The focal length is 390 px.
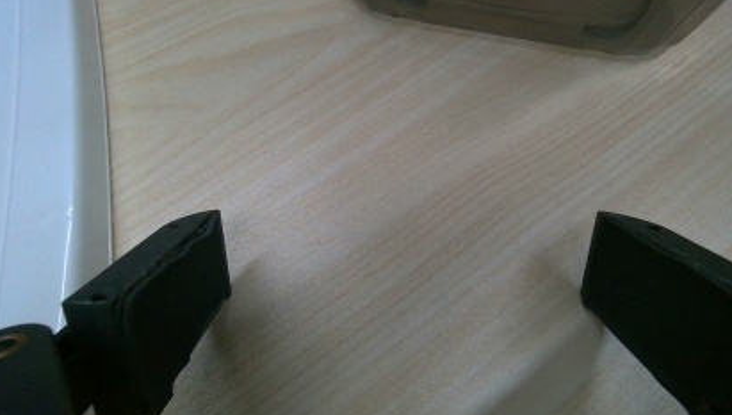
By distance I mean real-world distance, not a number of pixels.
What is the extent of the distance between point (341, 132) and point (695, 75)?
122 millimetres

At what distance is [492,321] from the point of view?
0.095m

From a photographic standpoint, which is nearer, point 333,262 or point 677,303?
point 677,303

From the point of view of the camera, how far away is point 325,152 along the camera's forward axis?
0.388 feet

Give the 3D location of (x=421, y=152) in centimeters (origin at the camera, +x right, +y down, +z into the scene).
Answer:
(1.7, -1.7, 11.8)

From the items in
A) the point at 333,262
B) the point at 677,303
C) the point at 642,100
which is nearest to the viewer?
the point at 677,303

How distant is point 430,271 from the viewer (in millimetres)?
101

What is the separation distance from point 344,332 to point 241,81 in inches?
3.57

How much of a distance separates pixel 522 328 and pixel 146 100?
13.4 cm

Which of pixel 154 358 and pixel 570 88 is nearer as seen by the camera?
pixel 154 358

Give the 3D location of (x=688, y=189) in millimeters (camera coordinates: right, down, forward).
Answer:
(93, -5, 110)

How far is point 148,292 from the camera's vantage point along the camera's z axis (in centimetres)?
6.1

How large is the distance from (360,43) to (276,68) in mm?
31

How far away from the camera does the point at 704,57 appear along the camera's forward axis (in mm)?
132

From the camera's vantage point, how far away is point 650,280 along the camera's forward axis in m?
0.066

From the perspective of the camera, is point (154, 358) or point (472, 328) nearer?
point (154, 358)

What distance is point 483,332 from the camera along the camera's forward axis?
0.094m

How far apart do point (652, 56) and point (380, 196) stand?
0.365 feet

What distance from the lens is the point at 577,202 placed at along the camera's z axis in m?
0.109

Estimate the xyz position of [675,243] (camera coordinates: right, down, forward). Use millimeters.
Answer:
(54, 6, 66)

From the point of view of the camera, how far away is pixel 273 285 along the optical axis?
0.100 metres

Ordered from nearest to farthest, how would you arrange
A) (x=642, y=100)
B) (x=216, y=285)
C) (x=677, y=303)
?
(x=677, y=303) → (x=216, y=285) → (x=642, y=100)

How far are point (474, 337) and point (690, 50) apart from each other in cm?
13.0
